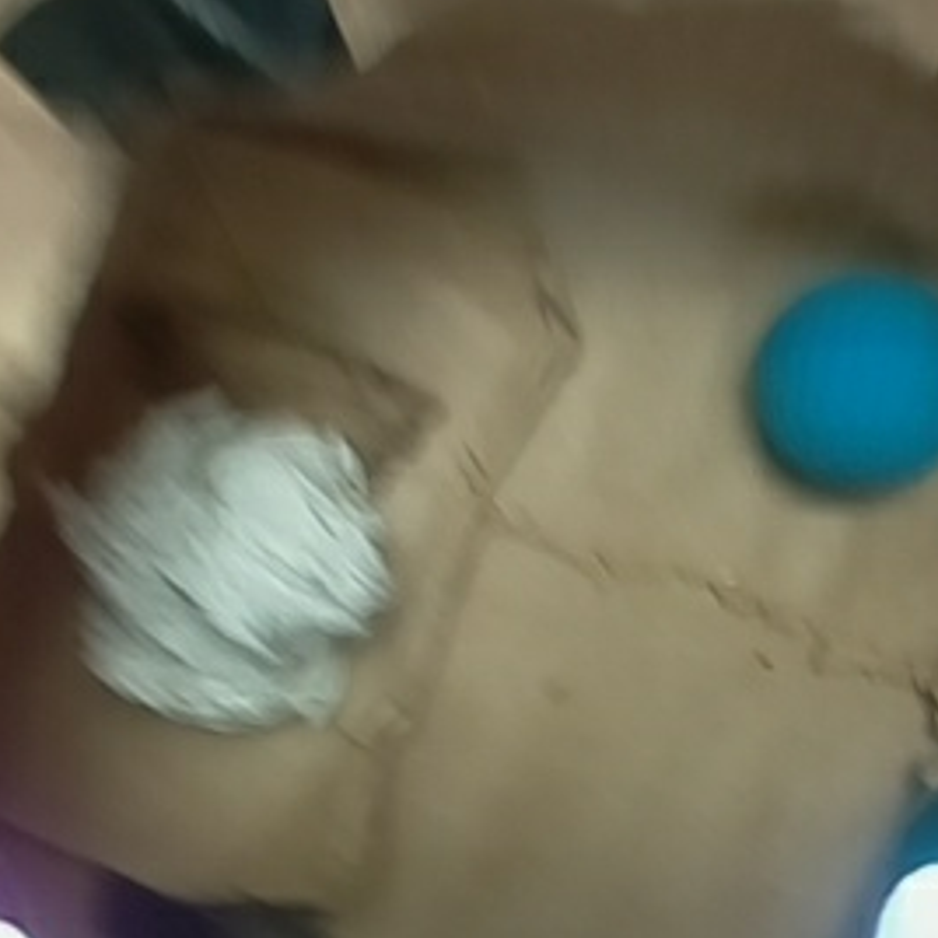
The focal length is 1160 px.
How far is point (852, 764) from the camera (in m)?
0.235
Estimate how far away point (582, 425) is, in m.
0.238
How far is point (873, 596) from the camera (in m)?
0.236
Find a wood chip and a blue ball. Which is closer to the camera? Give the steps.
Wood chip: at (215, 936), depth ≈ 23.6 cm
Blue ball: at (869, 379), depth ≈ 21.3 cm
Depths: 21.3 < 23.6
Closer: blue ball
